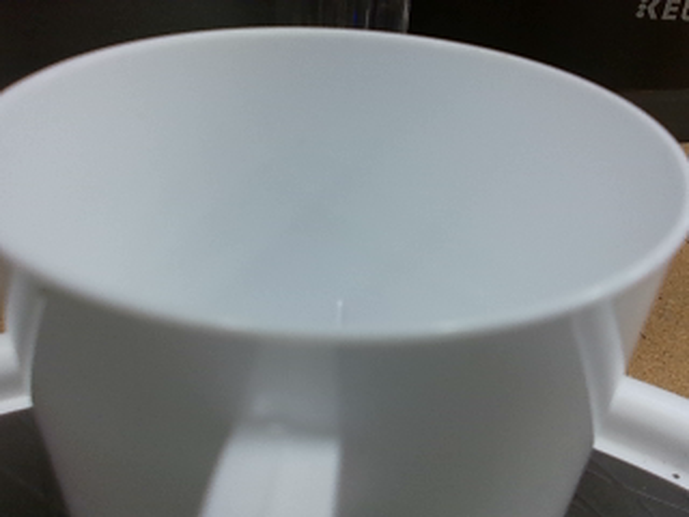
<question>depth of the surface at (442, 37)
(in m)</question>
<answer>0.421 m from the camera.</answer>
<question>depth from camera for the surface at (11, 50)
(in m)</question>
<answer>It's about 0.588 m away.</answer>
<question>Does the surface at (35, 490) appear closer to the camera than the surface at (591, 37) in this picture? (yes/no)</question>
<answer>Yes.</answer>
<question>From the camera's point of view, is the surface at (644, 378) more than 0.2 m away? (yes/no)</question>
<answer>Yes.</answer>
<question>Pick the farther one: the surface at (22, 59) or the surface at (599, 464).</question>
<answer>My answer is the surface at (22, 59).</answer>
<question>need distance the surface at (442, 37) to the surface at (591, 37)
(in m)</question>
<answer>Straight line: 0.123 m.</answer>
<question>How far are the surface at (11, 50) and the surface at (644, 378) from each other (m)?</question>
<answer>It comes to 0.581 m.</answer>
